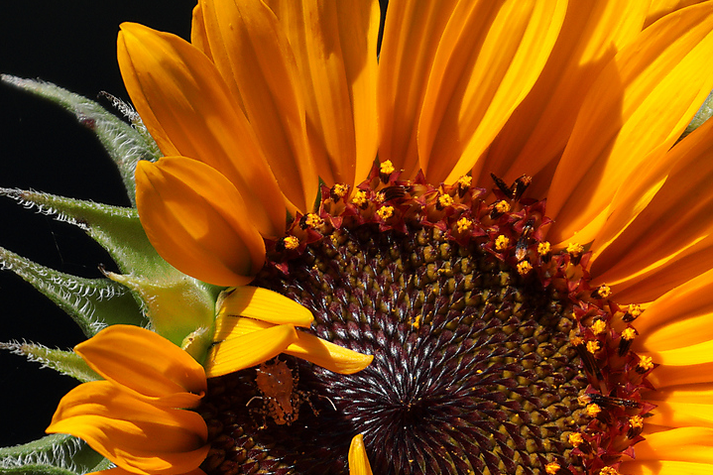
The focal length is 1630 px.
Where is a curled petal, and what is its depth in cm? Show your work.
Location: (132, 429)
Opposite edges: (58, 405), (206, 453)
Size in pixels = sqrt((206 - 58)**2 + (453 - 405)**2) = 156 px
Real size ~ 1.7 cm
Distance = focal length * real size / size in pixels = 1630 * 1.7 / 156 = 17.8 cm
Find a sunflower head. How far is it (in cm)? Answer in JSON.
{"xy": [476, 346], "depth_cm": 20.8}
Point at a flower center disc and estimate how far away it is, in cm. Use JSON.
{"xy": [430, 390], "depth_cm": 20.3}
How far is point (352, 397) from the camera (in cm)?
20.0
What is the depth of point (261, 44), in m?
0.183
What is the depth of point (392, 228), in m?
0.205
